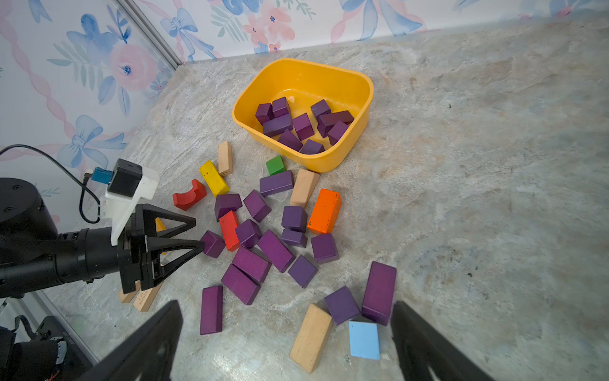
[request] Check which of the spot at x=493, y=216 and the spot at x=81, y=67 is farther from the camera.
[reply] The spot at x=81, y=67.
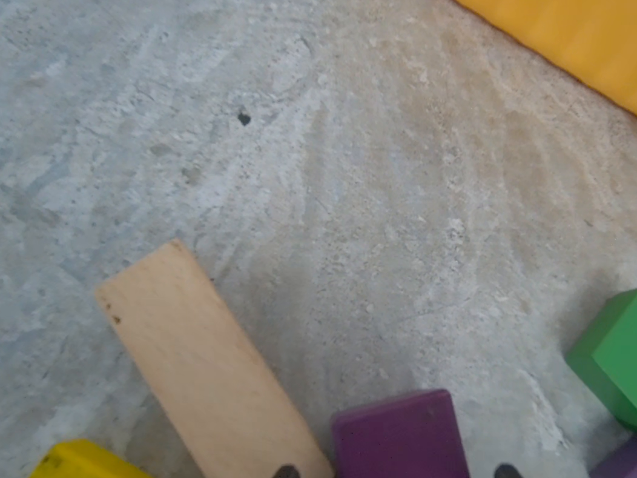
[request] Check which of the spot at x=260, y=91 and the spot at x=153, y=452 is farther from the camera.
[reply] The spot at x=260, y=91.
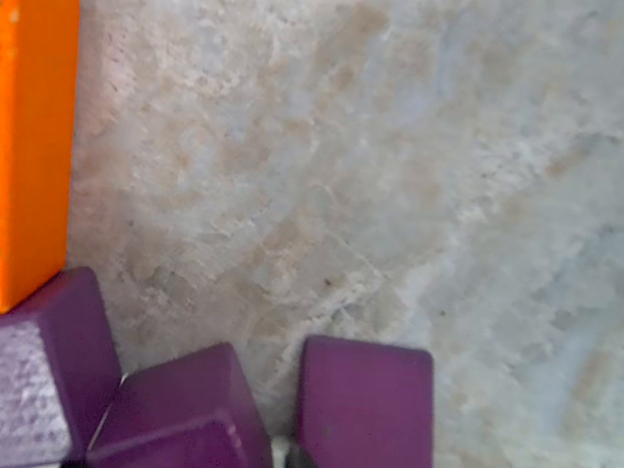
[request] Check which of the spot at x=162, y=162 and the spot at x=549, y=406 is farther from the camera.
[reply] The spot at x=549, y=406.
